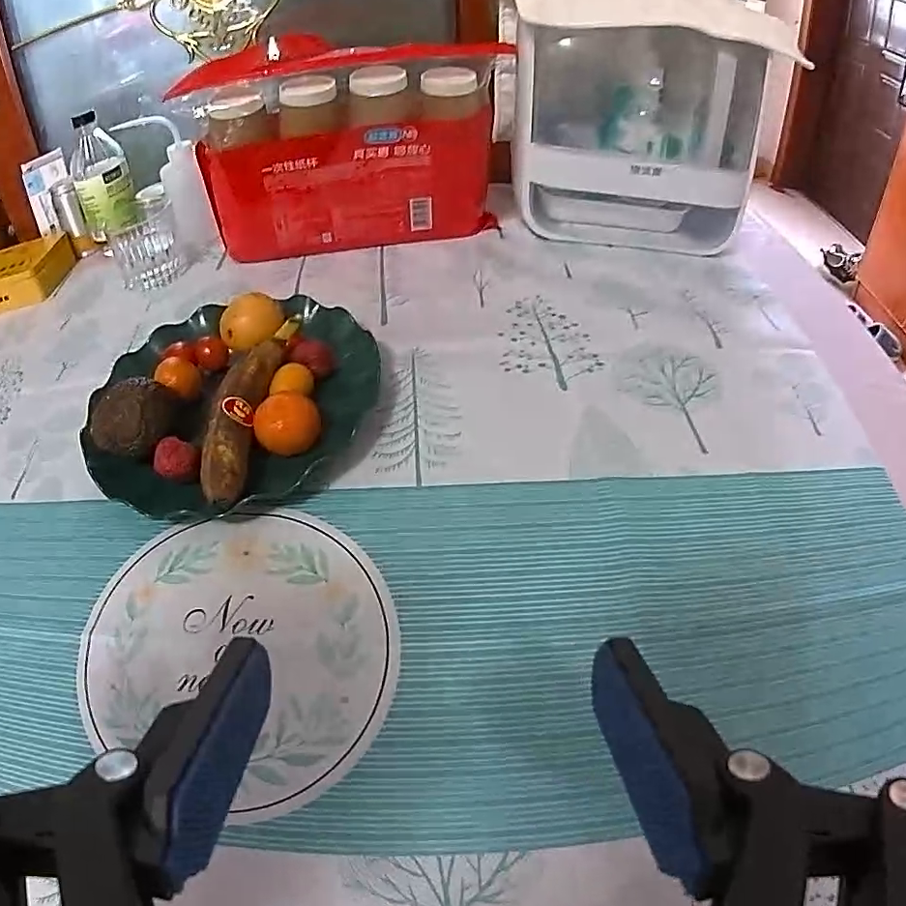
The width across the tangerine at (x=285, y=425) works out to 0.05 m.
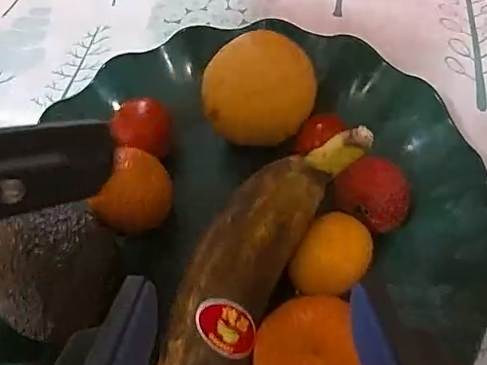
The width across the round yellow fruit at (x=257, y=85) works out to 0.05 m.
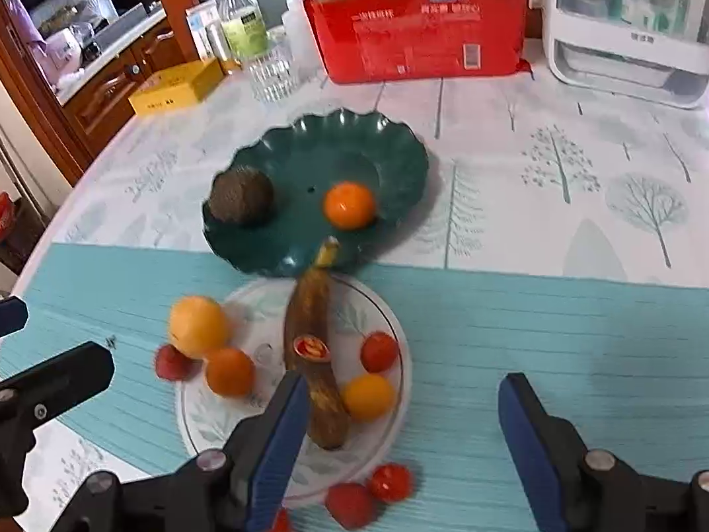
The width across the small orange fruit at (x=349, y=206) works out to 0.05 m.
